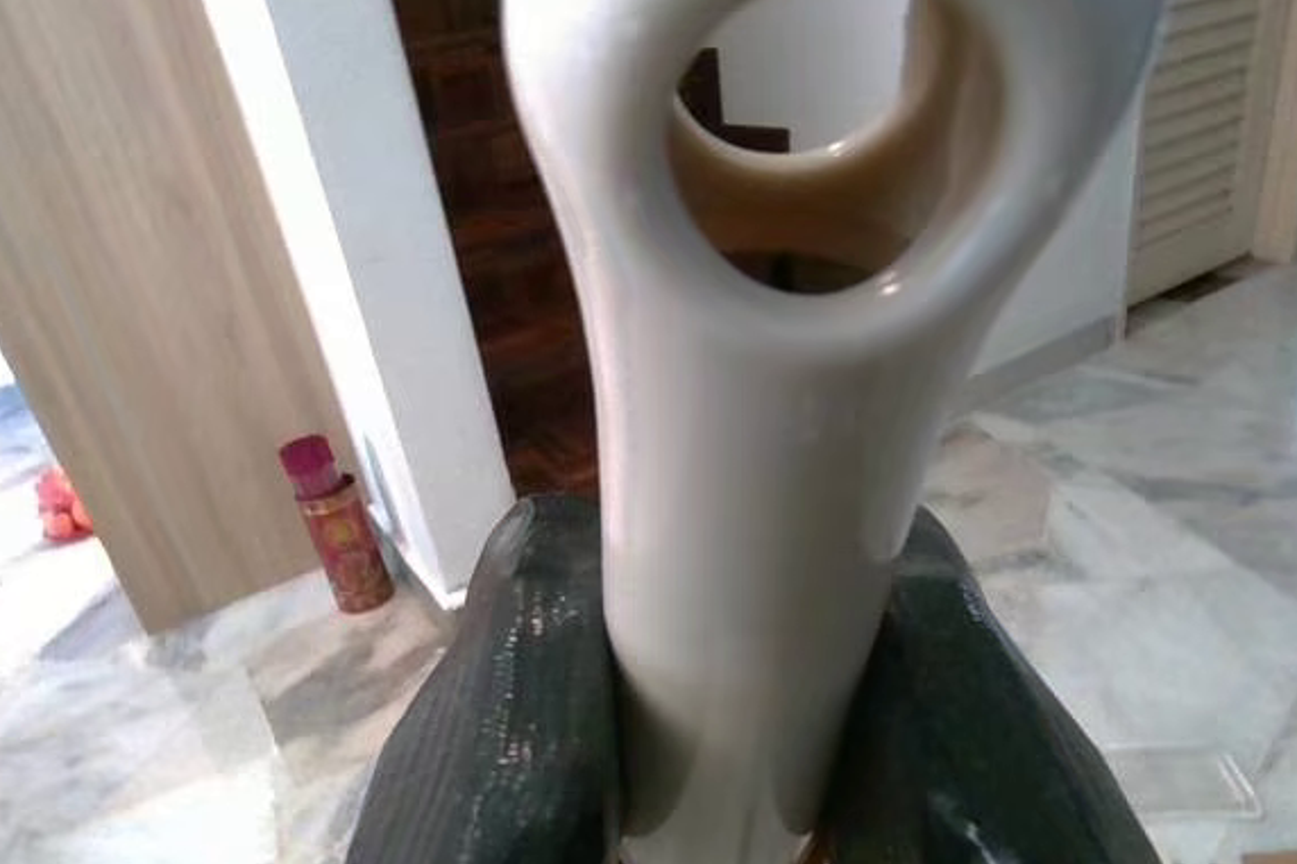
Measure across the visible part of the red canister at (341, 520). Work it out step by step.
Real size ≈ 9.6 cm
Edges: (308, 534), (365, 511)
Size in the image = √((365 - 308)² + (534 - 511)²) = 61 px
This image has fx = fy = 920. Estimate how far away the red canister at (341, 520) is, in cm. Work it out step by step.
Depth = focal length × real size / size in the image = 920 × 9.6 / 61 = 144.8 cm
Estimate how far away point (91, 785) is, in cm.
126.8
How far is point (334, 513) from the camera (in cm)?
145.9
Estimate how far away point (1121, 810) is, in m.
0.063
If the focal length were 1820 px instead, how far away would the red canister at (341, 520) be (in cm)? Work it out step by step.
Depth = focal length × real size / size in the image = 1820 × 9.6 / 61 = 286.4 cm
